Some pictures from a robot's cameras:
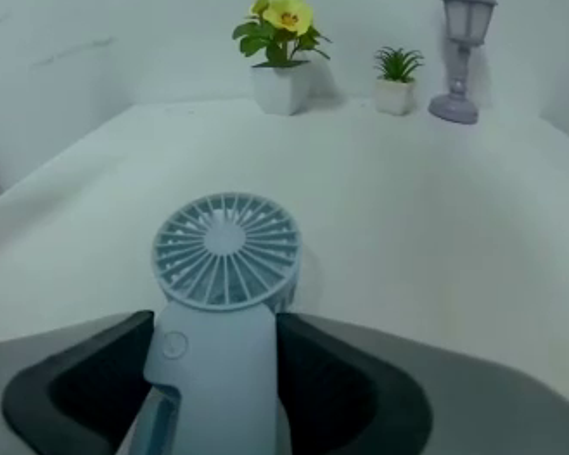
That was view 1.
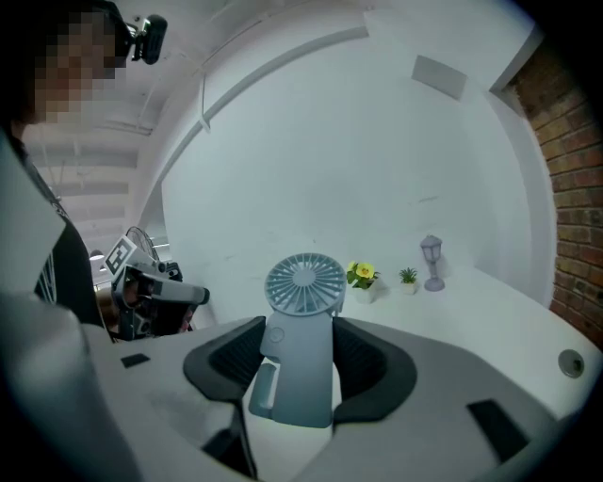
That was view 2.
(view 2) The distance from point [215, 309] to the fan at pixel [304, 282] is 1192 millimeters.
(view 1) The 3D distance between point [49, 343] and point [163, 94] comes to 488 millimeters.
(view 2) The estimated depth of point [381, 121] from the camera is 422 millimeters.
